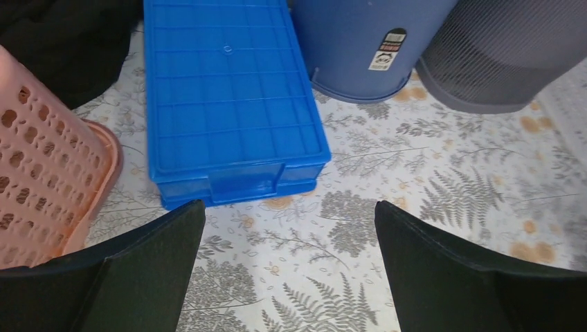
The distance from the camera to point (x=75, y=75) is 37.3 centimetres.
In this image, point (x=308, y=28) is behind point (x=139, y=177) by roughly 5.6 centimetres.
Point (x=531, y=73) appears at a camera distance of 45.9 centimetres.
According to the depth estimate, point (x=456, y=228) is 42.1 centimetres from the camera.
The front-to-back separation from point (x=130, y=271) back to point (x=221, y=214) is 28.2 centimetres.
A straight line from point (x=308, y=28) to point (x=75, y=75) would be 31.2 centimetres long.
